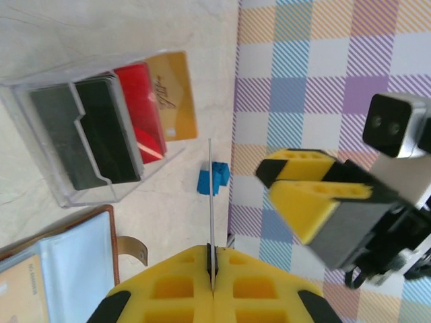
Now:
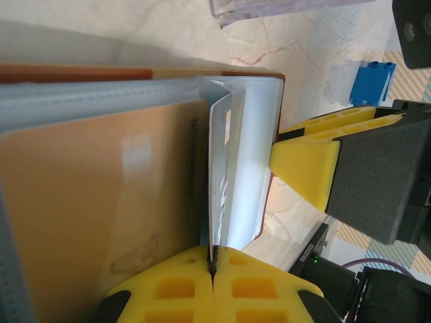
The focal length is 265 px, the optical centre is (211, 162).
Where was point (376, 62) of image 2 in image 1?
[215, 162]
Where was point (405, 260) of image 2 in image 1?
hidden
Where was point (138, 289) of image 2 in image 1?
on the gripper
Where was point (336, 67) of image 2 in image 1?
[170, 182]
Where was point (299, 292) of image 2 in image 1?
on the gripper
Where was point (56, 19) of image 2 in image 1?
out of view
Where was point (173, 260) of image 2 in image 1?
on the gripper
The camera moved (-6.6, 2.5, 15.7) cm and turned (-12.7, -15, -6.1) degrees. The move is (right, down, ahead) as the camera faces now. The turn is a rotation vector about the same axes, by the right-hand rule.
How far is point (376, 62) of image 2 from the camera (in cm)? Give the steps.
Match in image 1: (215, 162)
Lens distortion: small
With the camera's turn undone = (215, 162) rotated by (12.7, 15, 6.1) degrees = (291, 105)
Disparity in x = 291 − 376 = -85 px
Pixels from centre = 291 − 211 = 80 px
Depth = (focal length × move right − pixels from centre × move ahead) ÷ disparity = (265 × (-6.6) − 80 × 15.7) ÷ (-85) = (-1749 − 1256) ÷ (-85) = -3005 ÷ (-85) = 35.4 cm
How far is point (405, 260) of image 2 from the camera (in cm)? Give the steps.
Match in image 1: hidden, so can't triangulate
Depth by eye ≈ 57.1 cm
